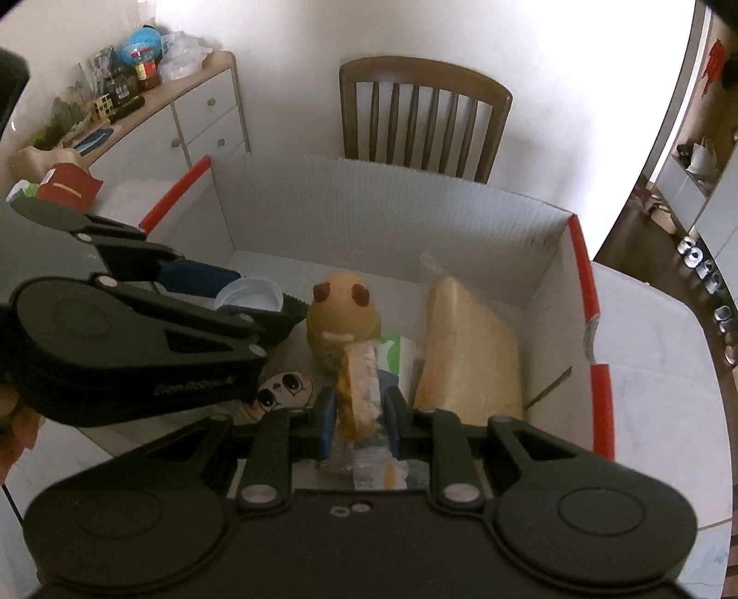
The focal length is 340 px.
Looking through the camera, the surface at [273, 292] is about 18.3 centimetres away.
Comparing the jar at pixel [249, 297] and the white box at pixel [392, 202], the smaller distance from the camera belongs to the jar.
From where the picture was taken, the wrapped snack at pixel [358, 391] is about 14.0 centimetres away.
Of the cabinet at pixel [203, 120] and the toy at pixel [344, 318], the one nearer the lens is the toy.
For the large tan packet at pixel [466, 350] versus the chair at pixel [427, 71], closer to the camera is the large tan packet.
Of the surface at [310, 119] and the surface at [94, 267], the lower depth value goes to the surface at [94, 267].
The camera sees the surface at [577, 471] at a depth of 5.7 centimetres.
